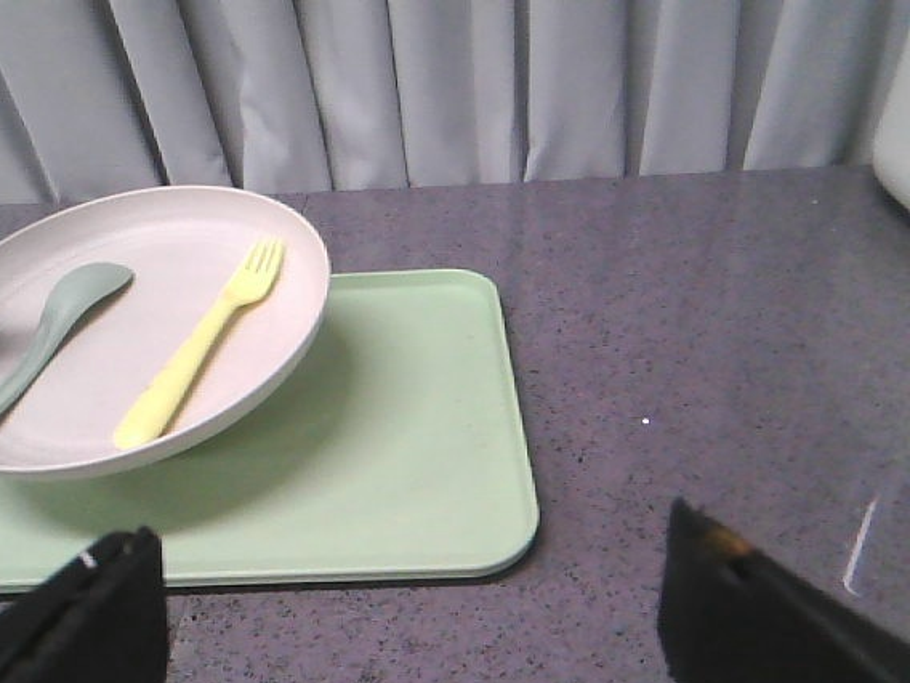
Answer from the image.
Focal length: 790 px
find the forward offset of the plate located at (181, 239) from the fingertips along the approach axis
[centimeters] Answer in a sentence.
Answer:
Ignoring sideways offset, the plate located at (181, 239) is ahead of the fingertips along the approach axis by 40.8 cm.
Figure out whether the plate located at (181, 239) lies left or right of the hand. Answer in a sentence.
Answer:
The side of the gripper that the plate located at (181, 239) is on is the left.
In the photo, does the light-green tray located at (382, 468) appear to the left of the hand? Reply YES or NO.
Answer:
YES
Give me the side offset to the grey-green spoon, measured from the fingertips. [centimeters] Answer in a sentence.
Answer:
Measured left/right from the fingertips, the grey-green spoon sits 19.3 cm left.
